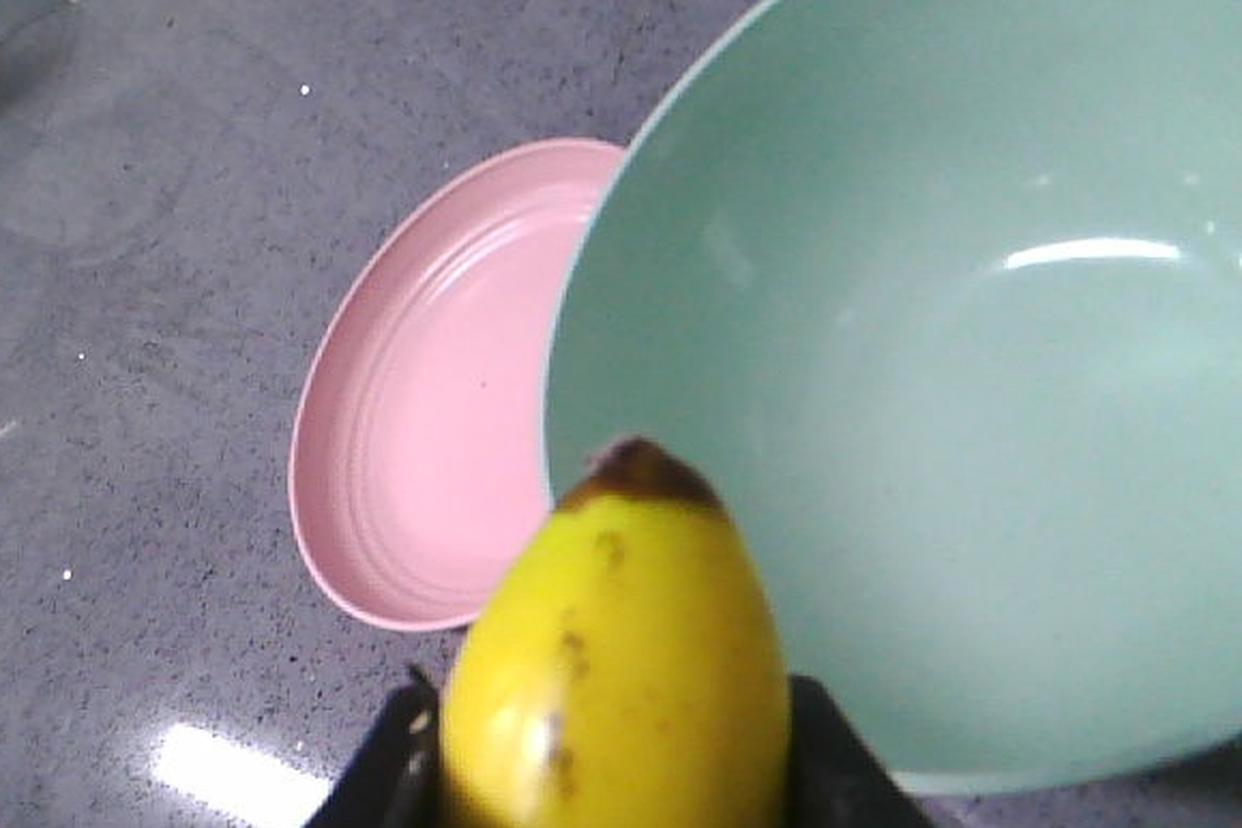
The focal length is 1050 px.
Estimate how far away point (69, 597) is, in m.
0.574
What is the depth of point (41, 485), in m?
0.651
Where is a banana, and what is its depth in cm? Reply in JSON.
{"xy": [610, 814], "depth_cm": 8.8}
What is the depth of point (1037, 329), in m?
0.280
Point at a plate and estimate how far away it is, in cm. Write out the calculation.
Position in the image: (415, 460)
Endpoints: (387, 627), (484, 161)
Size in the image = √((484 − 387)² + (627 − 161)²) = 476 px
Actual size ≈ 19.6 cm
Depth = focal length × actual size / size in the image = 1050 × 19.6 / 476 = 43.2 cm
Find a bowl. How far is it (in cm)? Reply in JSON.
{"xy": [906, 273], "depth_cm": 29.5}
